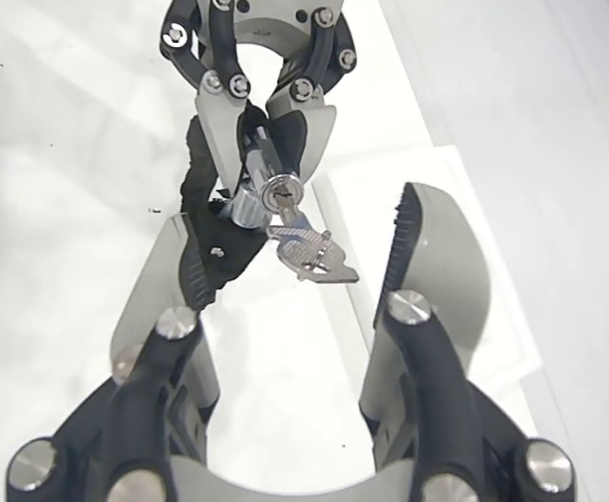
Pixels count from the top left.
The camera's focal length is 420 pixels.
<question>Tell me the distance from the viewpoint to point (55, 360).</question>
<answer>The camera is 38.2 centimeters from point (55, 360).</answer>
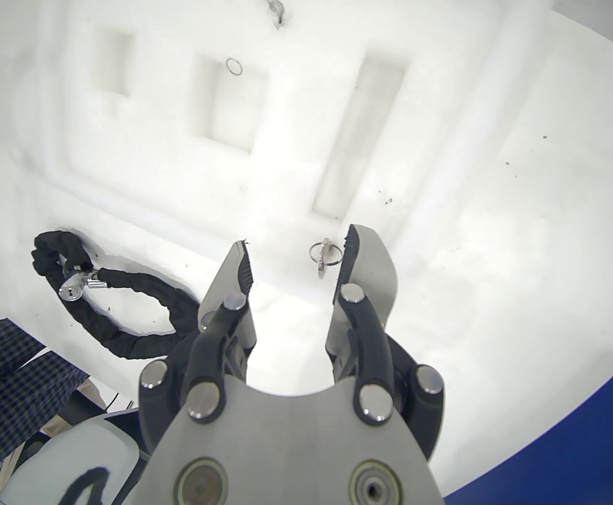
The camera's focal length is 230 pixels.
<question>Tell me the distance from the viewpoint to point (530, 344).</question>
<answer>The camera is 17.2 centimeters from point (530, 344).</answer>
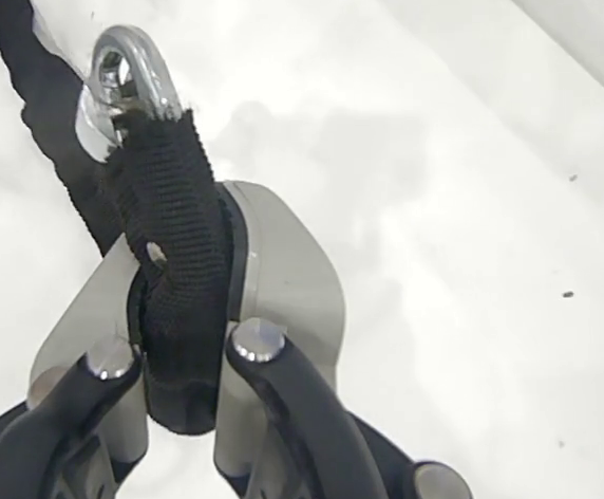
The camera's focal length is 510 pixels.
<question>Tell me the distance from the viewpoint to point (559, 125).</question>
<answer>The camera is 21.4 centimeters from point (559, 125).</answer>
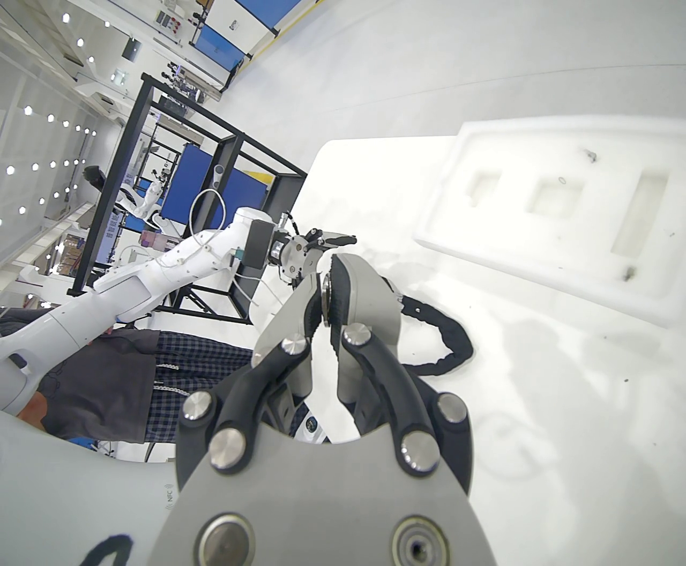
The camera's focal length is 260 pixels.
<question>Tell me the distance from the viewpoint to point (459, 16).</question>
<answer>The camera is 125.6 centimeters from point (459, 16).</answer>
